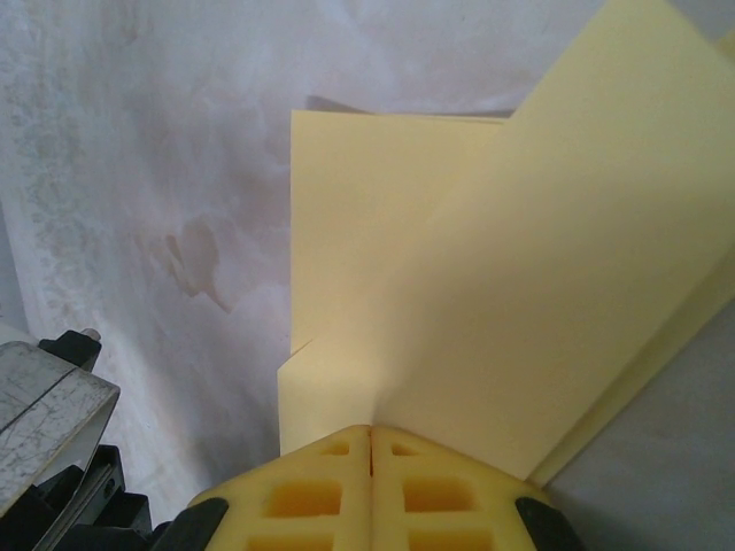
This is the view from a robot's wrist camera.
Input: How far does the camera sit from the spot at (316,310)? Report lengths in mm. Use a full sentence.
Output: The z-distance from the camera to the spot at (316,310) is 103 millimeters.
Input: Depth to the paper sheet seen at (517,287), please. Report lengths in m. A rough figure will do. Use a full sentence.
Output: In this image, the depth of the paper sheet seen at (517,287) is roughly 0.07 meters.
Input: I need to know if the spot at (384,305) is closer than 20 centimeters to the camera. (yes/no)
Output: yes
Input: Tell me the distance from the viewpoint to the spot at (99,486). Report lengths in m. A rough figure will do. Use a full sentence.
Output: The distance from the camera to the spot at (99,486) is 0.14 meters.
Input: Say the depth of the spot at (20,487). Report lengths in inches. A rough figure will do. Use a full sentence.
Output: The estimated depth of the spot at (20,487) from the camera is 3 inches.
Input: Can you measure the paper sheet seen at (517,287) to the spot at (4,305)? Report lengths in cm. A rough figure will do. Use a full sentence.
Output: distance from the paper sheet seen at (517,287) to the spot at (4,305) is roughly 69 centimeters
